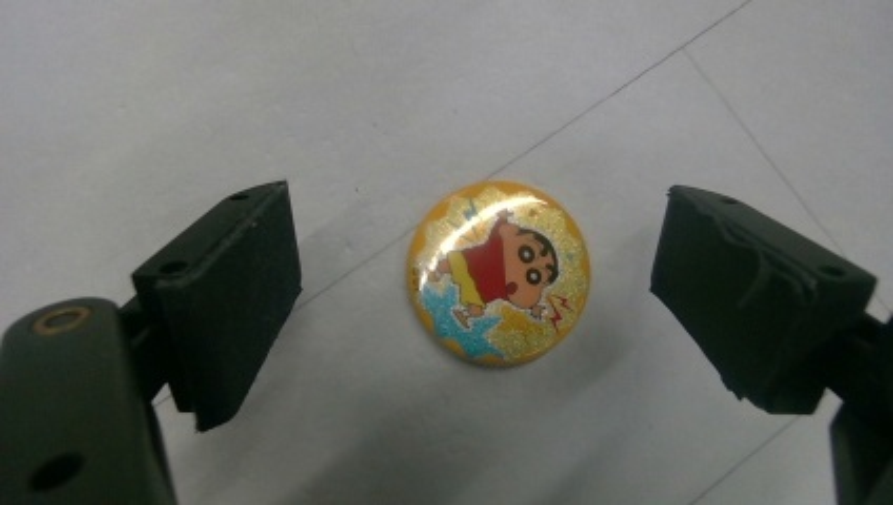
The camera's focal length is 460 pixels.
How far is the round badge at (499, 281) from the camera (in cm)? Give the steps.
True size ≈ 4.4 cm
Edge pixels: (499, 182), (499, 365)
Size in pixels = 365 - 182 = 183 px
Depth = focal length · true size / size in pixels = 460 · 4.4 / 183 = 11.1 cm
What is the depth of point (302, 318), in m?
0.111
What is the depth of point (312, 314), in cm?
11.1
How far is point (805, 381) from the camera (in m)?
0.069
